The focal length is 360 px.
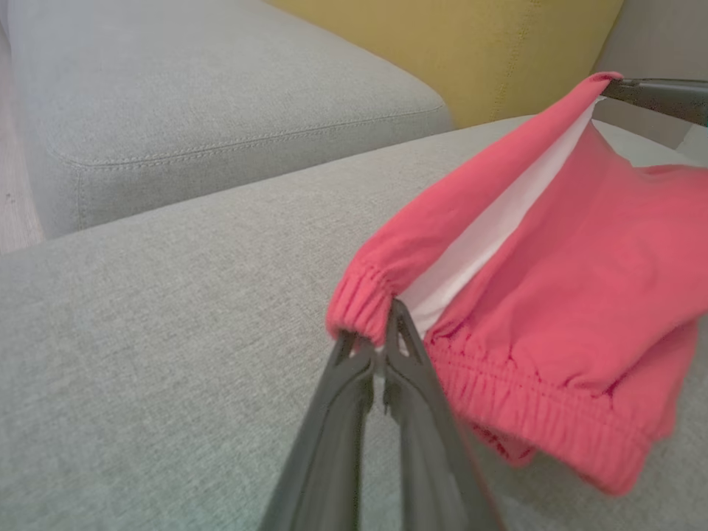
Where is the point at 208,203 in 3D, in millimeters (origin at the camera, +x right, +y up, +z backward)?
(-103, 44, -264)

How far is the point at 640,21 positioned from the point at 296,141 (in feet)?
2.29

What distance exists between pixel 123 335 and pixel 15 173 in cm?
111.0

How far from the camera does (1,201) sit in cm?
85.0

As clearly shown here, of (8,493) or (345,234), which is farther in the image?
(345,234)

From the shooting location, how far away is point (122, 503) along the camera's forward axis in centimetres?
11.6

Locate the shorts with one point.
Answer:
[606, 259]

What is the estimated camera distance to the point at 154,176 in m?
0.37

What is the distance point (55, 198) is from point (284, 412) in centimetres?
35.1

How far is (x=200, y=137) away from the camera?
0.40 metres

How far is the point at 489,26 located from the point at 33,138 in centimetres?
61.8

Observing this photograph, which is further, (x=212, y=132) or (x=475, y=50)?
(x=475, y=50)

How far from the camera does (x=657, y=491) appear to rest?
0.417ft

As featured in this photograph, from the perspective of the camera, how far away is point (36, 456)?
0.12 meters

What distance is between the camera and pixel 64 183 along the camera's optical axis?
35.0 cm

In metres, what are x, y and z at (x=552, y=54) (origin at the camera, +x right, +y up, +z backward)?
(0.348, 0.370, -0.614)

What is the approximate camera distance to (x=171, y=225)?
9.40 inches
